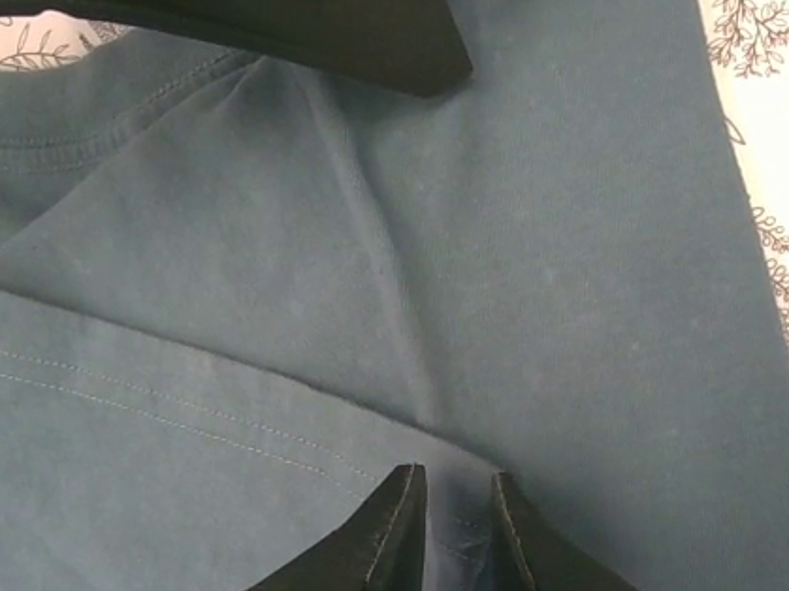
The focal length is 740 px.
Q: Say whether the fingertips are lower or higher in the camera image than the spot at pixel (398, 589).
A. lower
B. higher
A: B.
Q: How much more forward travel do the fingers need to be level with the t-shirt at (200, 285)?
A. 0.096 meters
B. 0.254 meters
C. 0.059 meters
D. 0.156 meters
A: C.
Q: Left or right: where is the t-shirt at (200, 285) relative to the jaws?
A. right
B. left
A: B.
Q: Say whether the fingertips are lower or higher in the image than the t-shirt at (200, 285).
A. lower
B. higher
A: A.
